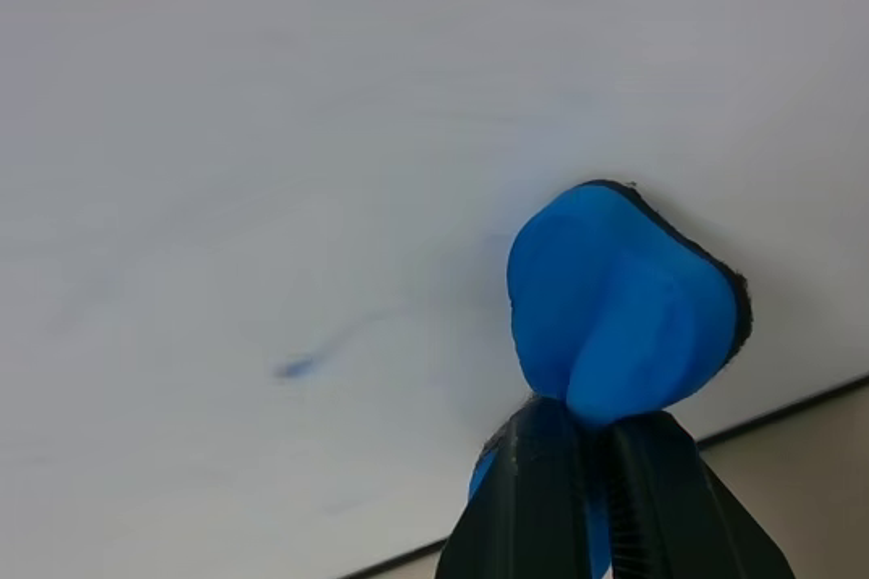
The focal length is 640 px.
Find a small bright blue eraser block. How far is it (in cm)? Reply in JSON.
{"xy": [615, 314], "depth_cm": 7.9}
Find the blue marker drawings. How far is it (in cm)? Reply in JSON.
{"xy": [295, 367], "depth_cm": 9.9}
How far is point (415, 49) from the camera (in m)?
0.073
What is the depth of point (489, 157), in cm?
8.4
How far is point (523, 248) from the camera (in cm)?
8.9
